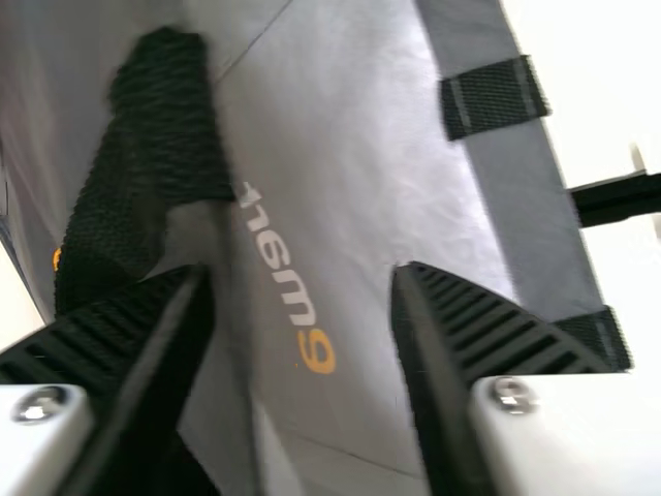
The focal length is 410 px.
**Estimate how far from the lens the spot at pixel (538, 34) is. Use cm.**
37.1 cm

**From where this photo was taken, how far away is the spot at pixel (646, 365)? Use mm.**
422 mm

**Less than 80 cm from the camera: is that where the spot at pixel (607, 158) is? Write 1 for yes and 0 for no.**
1

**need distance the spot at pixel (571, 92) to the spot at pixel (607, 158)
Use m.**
0.070 m

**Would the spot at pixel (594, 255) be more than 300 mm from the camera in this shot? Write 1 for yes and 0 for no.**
1

